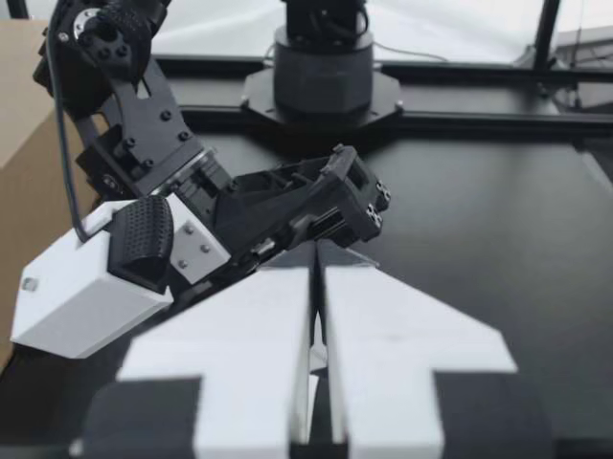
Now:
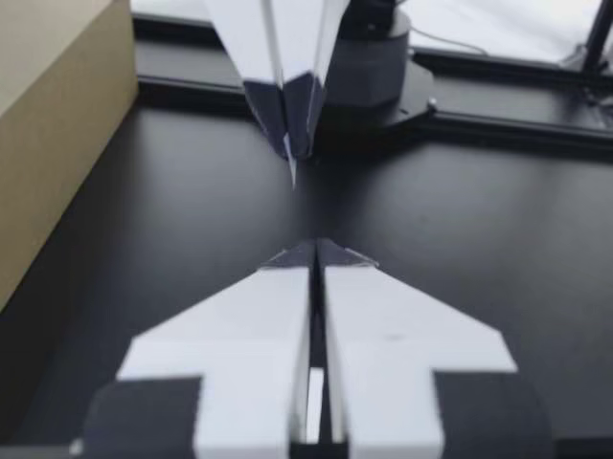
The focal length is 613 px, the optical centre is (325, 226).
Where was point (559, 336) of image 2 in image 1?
[526, 283]
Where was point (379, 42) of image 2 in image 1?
[346, 54]
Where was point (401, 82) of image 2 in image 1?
[370, 89]
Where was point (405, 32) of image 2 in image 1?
[369, 45]
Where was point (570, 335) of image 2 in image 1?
[535, 282]
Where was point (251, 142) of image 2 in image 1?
[241, 153]
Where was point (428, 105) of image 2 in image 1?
[396, 106]
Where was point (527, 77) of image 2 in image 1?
[485, 78]
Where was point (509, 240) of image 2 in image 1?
[476, 212]
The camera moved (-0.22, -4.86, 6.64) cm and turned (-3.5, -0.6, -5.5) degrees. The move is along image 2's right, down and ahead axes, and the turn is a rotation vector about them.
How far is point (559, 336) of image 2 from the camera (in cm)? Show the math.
Same point in image 1: (526, 283)
Lens distortion: small
Without the rotation = (526, 283) rotated by (3.5, 0.6, 5.5) degrees = (528, 265)
Disparity in y = 265 - 336 = -71 px
Pixels from centre = 265 - 226 = 39 px
Depth = (focal length × move down - pixels from centre × move ahead) / disparity = (613 × (-4.86) - 39 × 6.64) / (-71) = (-2979.18 - 258.96) / (-71) = -3238.14 / (-71) = 45.6 cm
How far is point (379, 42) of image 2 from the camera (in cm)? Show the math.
Same point in image 1: (346, 54)
Lens distortion: small
Without the rotation = (346, 54) rotated by (3.5, 0.6, 5.5) degrees = (371, 16)
Disparity in y = 16 - 42 = -26 px
Pixels from centre = 16 - 226 = -210 px
Depth = (focal length × move down - pixels from centre × move ahead) / disparity = (613 × (-4.86) - (-210) × 6.64) / (-26) = (-2979.18 - (-1394.4)) / (-26) = -1584.78 / (-26) = 61.0 cm
